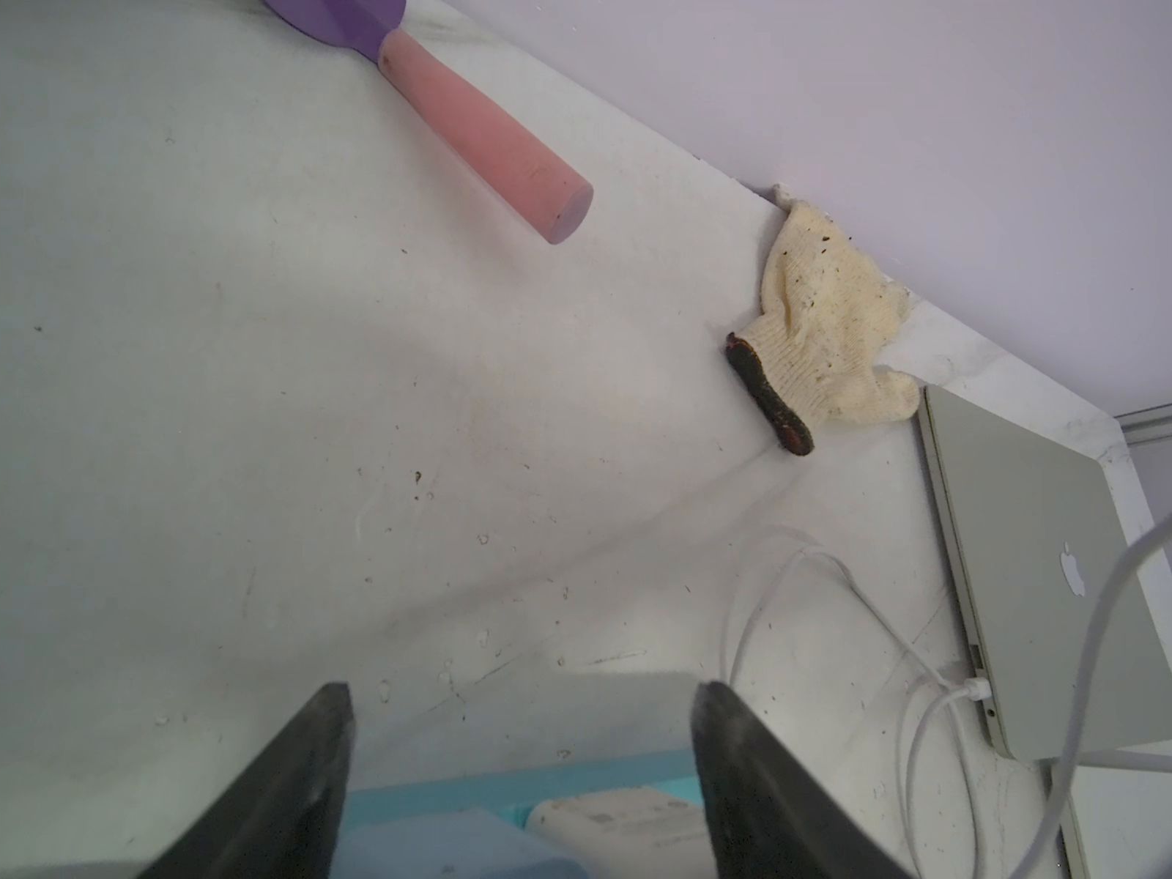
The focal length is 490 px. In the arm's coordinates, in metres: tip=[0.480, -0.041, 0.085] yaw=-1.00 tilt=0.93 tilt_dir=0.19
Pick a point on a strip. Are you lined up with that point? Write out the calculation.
Strip: pixel (438, 792)
Going straight down, the gripper lands at: (431, 686)
Gap right in the image ~ 0.004 m
Gap up in the image ~ -0.027 m
Image right, in the arm's axes = (cos(yaw), sin(yaw)) = (cos(-1.00), sin(-1.00)) = (0.540, -0.841)
Image up, in the arm's axes = (-sin(yaw), cos(yaw)) = (0.841, 0.540)
Move = gap right * image right + gap up * image up = 0.004 * (0.540, -0.841) + (-0.027) * (0.841, 0.540) = (-0.021, -0.018) m
Goal = tip + move = (0.480, -0.041) + (-0.021, -0.018) = (0.459, -0.059) m
Length of the move = sqrt((-0.021)**2 + (-0.018)**2) = 0.028 m
Lined up (within 0.02 m)? 0.028 >= 0.02, so no
